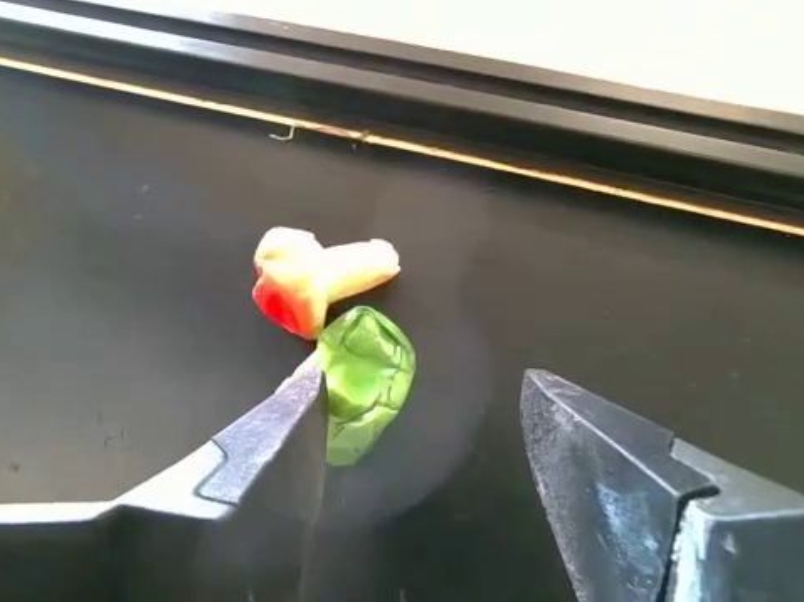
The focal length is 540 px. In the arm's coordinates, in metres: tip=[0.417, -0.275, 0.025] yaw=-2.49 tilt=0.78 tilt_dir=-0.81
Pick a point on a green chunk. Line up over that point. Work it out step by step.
Green chunk: pixel (369, 370)
Going straight down, the gripper lands at: (438, 422)
Gap right in the picture ≈ -0.016 m
Gap up in the picture ≈ 0.009 m
Picture right, in the arm's axes = (cos(yaw), sin(yaw)) = (cos(-2.49), sin(-2.49)) = (-0.795, -0.606)
Picture up, in the arm's axes = (-sin(yaw), cos(yaw)) = (0.606, -0.795)
Move = gap right × picture right + gap up × picture up = -0.016 × (-0.795, -0.606) + 0.009 × (0.606, -0.795) = (0.018, 0.003) m
New position = tip + move = (0.417, -0.275) + (0.018, 0.003) = (0.435, -0.272) m
Length of the move = √(0.018² + 0.003²) = 0.018 m
Lined up to begin with (within 0.02 m)? 0.018 < 0.02, so yes
